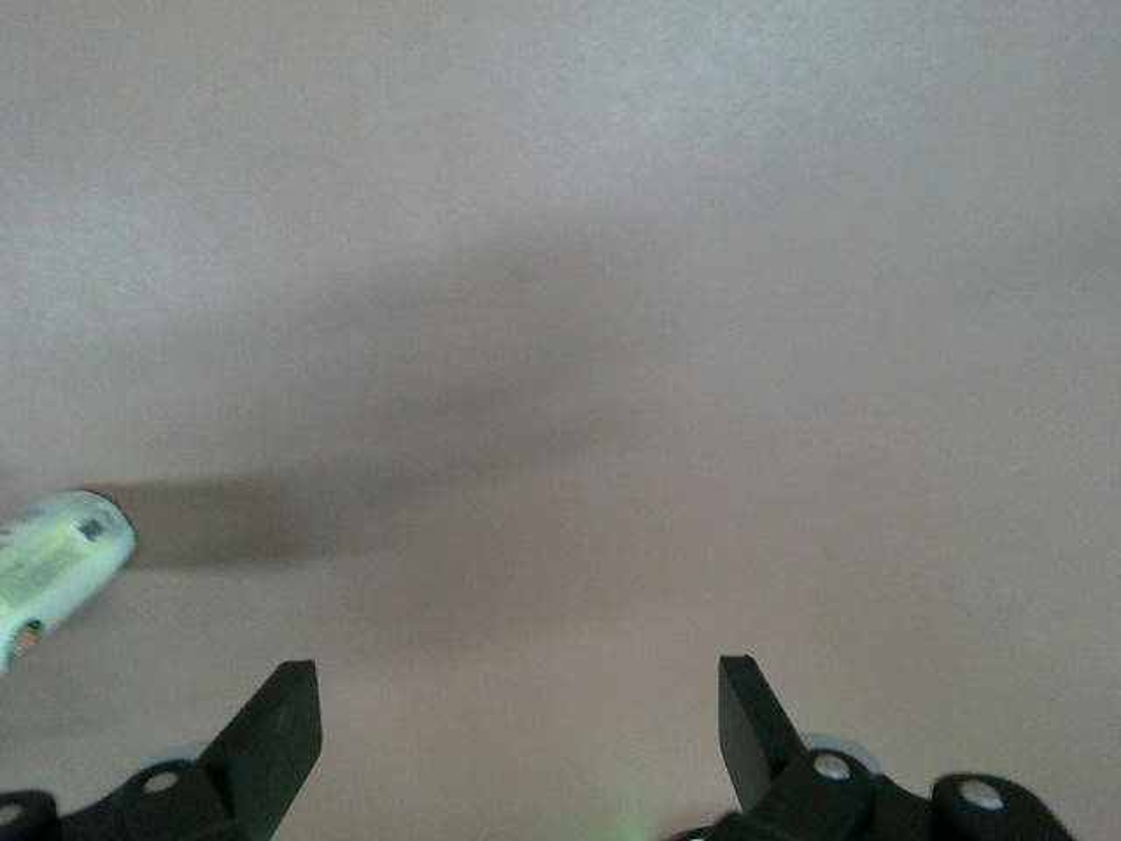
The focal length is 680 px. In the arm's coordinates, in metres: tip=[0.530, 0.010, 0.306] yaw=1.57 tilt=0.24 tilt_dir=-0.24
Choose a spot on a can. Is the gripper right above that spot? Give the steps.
Can: at (72, 542)
Spot straight below the gripper: (570, 352)
Offset right in the image ≈ -0.338 m
Offset up in the image ≈ -0.118 m
Image right, in the arm's axes = (cos(yaw), sin(yaw)) = (cos(1.57), sin(1.57)) = (0.001, 1.000)
Image up, in the arm's axes = (-sin(yaw), cos(yaw)) = (-1.000, 0.001)
Move = offset right · image right + offset up · image up = -0.338 · (0.001, 1.000) + (-0.118) · (-1.000, 0.001) = (0.118, -0.338) m
Target = tip + move = (0.530, 0.010) + (0.118, -0.338) = (0.648, -0.328) m
Length of the move = √(0.118² + (-0.338)²) = 0.358 m
Lined up (within 0.02 m)? 0.358 ≥ 0.02, so no
